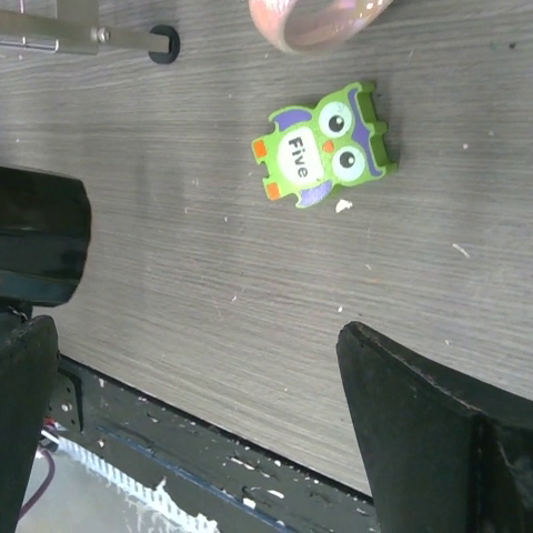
If a gradient fades the image to black at its bottom edge, which of the green owl toy or the pink-handled mug would be dimmed more? the green owl toy
When the gripper slides sideways to push the green owl toy, which side of the gripper leads, right or left, from the camera's view? right
Would telling the robot to swing its gripper rightward in the camera frame send it away from it or toward it, with respect to the green owl toy? toward it
